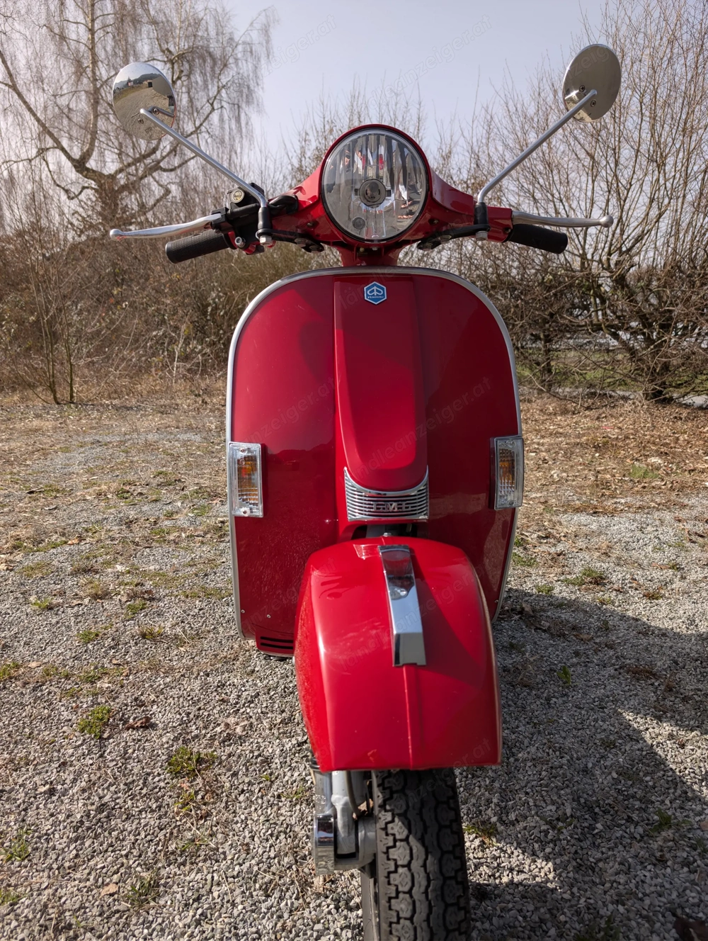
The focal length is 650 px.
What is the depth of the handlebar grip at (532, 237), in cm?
107.5
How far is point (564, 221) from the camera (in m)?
1.018
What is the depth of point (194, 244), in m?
1.028
